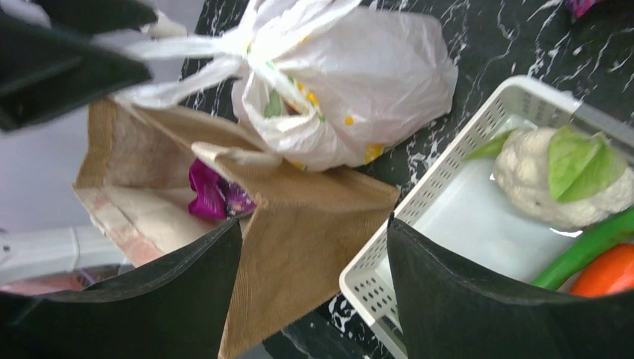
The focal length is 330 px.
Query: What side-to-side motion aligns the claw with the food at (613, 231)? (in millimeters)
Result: right 250 mm
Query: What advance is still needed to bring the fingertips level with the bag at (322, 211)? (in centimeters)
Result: 9.1 cm
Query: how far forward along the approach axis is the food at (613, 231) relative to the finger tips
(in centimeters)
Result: 5.6 cm
